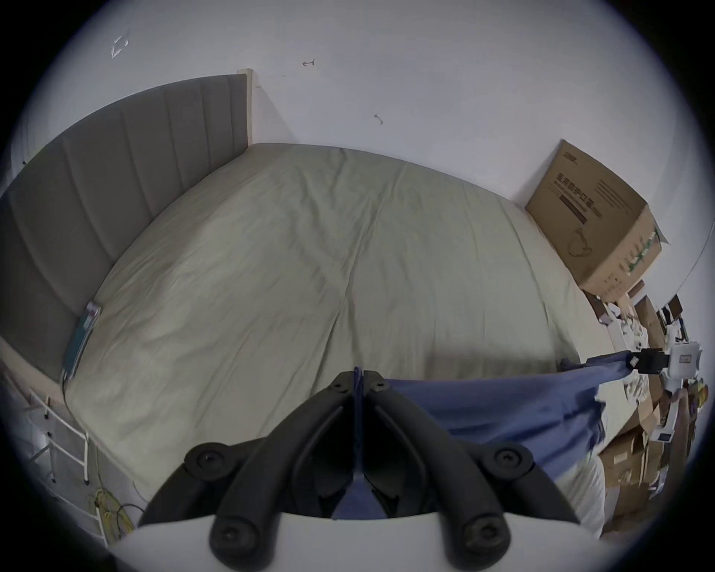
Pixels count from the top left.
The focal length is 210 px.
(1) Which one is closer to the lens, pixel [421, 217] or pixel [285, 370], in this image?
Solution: Pixel [285, 370].
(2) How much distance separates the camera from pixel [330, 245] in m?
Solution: 0.393 m.
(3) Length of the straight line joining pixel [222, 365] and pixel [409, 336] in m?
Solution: 0.265 m.
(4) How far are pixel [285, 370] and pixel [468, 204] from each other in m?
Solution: 0.774 m.
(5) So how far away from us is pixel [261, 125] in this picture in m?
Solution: 0.735 m.
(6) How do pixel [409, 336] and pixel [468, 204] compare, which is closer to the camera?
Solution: Pixel [409, 336].
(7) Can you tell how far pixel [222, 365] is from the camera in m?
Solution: 0.227 m.
